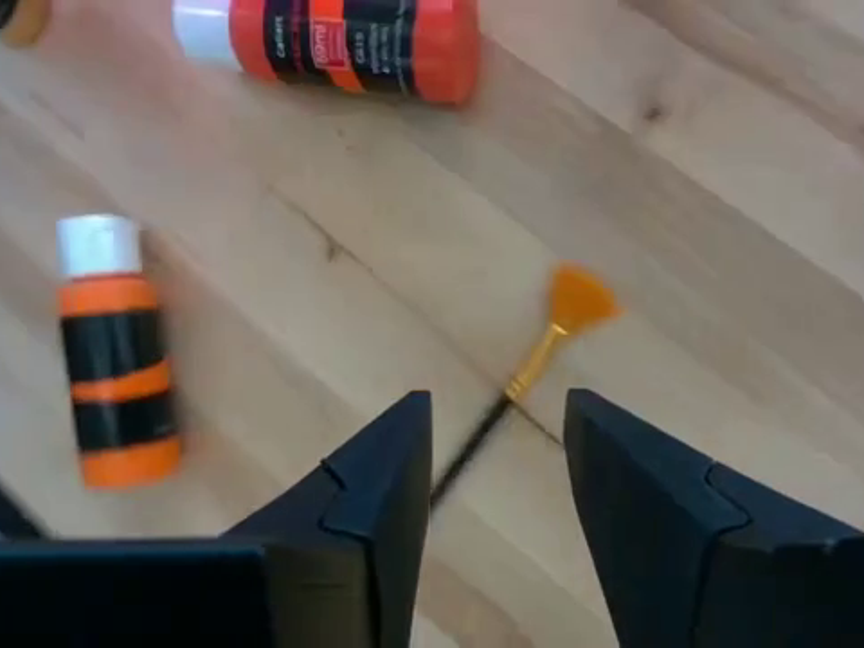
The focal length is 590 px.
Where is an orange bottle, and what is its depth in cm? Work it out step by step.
Position in the image: (108, 299)
Endpoints: (94, 215), (135, 484)
Span in pixels = √((135 − 94)² + (484 − 215)²) = 272 px
Real span ≈ 9.8 cm
Distance from the camera = focal length × real span / span in pixels = 590 × 9.8 / 272 = 21.3 cm
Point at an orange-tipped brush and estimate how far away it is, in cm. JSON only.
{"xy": [585, 305], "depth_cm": 19.3}
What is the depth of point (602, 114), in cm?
18.8
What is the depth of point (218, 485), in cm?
23.4
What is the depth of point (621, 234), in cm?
18.9
